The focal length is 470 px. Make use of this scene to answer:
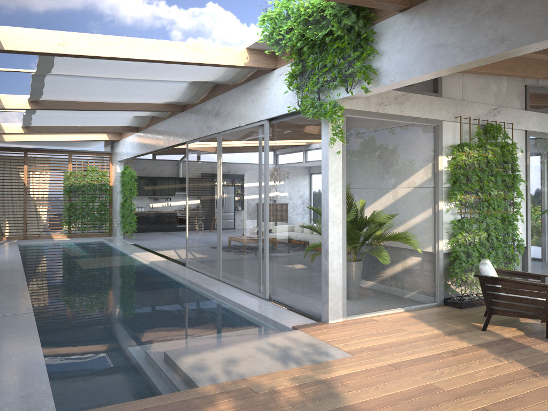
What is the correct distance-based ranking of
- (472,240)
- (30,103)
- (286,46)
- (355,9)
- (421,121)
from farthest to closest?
(30,103) > (472,240) > (421,121) > (286,46) > (355,9)

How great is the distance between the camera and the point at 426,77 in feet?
14.9

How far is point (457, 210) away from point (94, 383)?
520 cm

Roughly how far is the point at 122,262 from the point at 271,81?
21.4 feet

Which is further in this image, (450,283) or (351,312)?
(450,283)

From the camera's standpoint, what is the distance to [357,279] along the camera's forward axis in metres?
6.10

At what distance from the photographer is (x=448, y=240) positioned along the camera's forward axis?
6.90 m

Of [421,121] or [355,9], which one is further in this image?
[421,121]

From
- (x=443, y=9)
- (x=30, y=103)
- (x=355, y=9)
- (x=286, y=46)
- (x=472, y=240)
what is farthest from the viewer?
(x=30, y=103)

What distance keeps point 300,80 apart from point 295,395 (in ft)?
12.8

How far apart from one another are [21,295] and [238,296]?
11.0 feet

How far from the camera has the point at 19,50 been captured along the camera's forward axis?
5266 mm

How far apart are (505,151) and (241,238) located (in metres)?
4.33

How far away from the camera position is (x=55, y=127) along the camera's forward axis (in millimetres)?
13114

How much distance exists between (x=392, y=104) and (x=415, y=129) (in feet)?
1.85

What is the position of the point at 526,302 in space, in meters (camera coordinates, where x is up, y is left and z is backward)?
(-1.09, -2.84, -5.34)

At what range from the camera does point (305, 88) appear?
6003 millimetres

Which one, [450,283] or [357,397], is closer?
[357,397]

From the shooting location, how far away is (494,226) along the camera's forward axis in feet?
23.3

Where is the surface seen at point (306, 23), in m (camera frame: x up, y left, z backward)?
(2.08, -0.37, -5.42)

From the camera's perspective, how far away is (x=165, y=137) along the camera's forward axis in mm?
11719

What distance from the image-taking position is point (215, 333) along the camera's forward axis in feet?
18.7

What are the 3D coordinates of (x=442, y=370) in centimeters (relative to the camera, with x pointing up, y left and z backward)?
(-149, -153, -430)
